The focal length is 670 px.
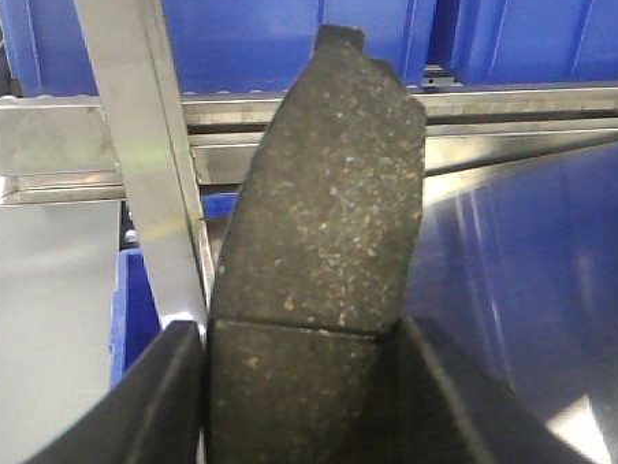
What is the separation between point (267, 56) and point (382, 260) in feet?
2.035

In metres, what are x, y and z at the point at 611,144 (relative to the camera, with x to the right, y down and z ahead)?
(0.306, -0.089, 0.685)

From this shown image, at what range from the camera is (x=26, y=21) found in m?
0.612

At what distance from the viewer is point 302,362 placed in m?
0.115

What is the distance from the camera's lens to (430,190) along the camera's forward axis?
63.1 cm

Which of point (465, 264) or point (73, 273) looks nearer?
point (465, 264)

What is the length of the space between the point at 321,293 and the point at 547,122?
647mm

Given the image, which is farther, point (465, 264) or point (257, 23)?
point (257, 23)

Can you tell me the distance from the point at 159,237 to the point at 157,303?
0.071 m

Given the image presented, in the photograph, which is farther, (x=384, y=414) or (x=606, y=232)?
(x=606, y=232)

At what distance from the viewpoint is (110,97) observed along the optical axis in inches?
21.41

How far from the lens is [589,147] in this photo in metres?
0.692

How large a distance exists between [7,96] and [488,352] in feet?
1.708

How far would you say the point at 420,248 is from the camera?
555 millimetres

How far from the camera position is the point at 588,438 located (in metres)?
0.380

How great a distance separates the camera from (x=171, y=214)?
2.001 feet

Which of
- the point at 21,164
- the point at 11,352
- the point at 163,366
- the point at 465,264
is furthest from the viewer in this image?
the point at 11,352

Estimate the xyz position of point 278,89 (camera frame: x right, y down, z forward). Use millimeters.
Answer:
(-34, -156, 731)

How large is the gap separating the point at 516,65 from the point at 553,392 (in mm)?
432

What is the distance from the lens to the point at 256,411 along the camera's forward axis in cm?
11.5

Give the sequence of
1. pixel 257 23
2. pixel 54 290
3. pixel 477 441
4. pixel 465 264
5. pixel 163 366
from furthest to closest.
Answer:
pixel 54 290 > pixel 257 23 > pixel 465 264 > pixel 163 366 > pixel 477 441

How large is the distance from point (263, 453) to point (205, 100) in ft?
1.778

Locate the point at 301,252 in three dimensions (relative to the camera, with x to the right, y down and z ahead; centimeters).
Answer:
(-0.1, 0.4, 11.7)
